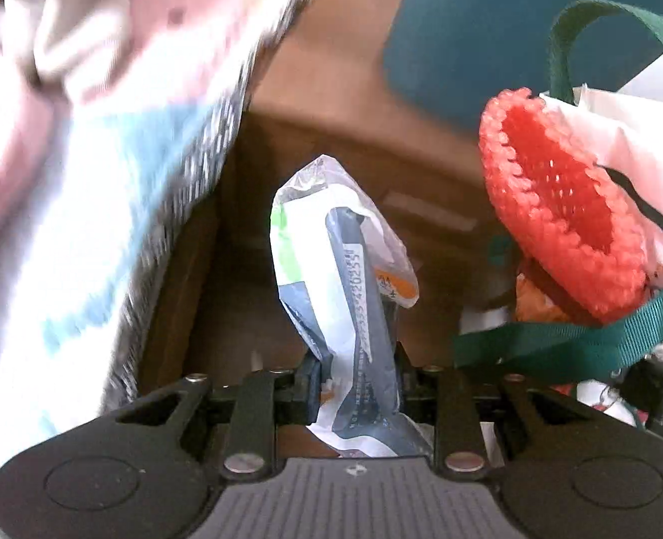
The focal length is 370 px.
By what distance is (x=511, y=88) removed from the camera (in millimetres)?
263

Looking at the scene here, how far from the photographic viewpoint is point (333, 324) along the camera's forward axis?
0.357ft

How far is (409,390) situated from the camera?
97 mm

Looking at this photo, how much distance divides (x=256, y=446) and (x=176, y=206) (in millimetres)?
249

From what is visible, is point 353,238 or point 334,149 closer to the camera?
point 353,238

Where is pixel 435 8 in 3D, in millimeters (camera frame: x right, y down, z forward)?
(77, -202, 233)

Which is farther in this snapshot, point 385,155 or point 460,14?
point 385,155

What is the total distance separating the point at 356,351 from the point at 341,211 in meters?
0.04

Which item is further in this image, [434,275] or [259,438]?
[434,275]

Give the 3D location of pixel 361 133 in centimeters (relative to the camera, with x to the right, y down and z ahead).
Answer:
(2.6, -12.1, 32.2)

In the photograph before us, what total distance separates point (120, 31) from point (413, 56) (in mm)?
253

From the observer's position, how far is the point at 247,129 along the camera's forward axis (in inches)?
12.85

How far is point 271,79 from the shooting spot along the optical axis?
1.026 feet

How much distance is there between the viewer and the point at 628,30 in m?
0.16

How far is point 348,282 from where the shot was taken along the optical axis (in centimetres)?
10.7

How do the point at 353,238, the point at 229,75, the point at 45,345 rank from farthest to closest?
1. the point at 229,75
2. the point at 45,345
3. the point at 353,238

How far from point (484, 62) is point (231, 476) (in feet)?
1.01

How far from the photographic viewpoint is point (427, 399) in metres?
0.09

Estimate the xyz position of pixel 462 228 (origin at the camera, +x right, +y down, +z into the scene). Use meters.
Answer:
(0.159, -0.050, 0.440)

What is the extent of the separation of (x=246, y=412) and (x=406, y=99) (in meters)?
0.32

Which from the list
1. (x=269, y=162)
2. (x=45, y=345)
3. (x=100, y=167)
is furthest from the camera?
(x=269, y=162)

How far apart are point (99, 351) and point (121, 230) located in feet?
0.27

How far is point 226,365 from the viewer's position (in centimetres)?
64.3
